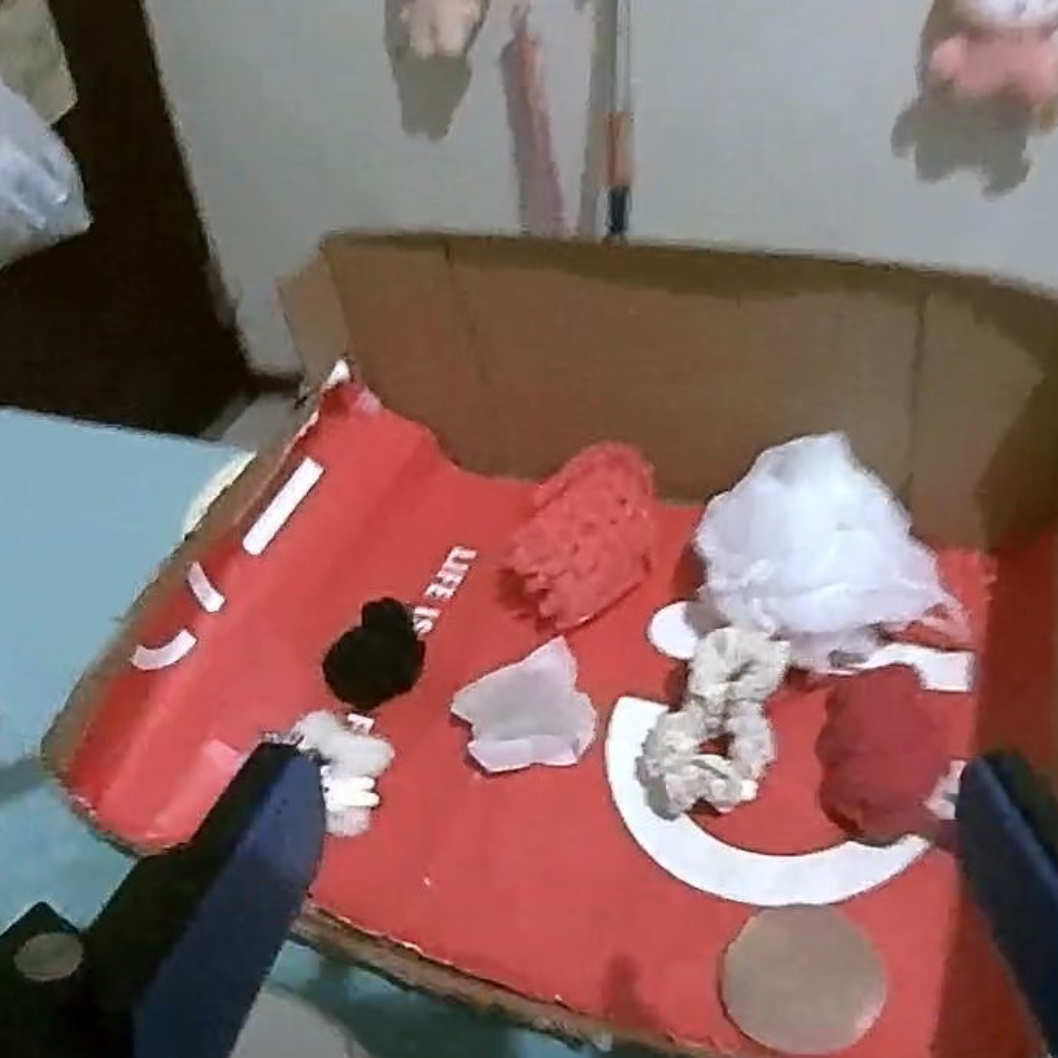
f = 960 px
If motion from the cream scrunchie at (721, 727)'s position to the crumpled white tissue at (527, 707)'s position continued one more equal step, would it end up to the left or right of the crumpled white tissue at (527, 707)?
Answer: Left.
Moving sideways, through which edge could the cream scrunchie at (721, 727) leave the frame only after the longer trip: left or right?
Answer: Left.
